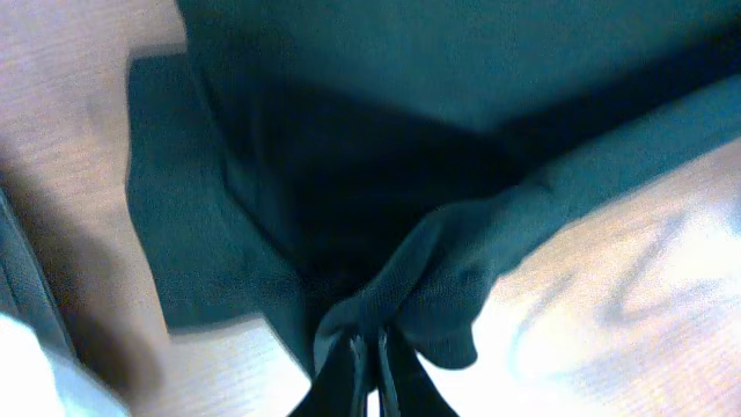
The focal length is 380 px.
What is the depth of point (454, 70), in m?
0.288
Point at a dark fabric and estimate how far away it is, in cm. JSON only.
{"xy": [379, 139], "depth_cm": 27.8}
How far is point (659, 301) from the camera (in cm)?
30.0
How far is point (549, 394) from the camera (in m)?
0.284
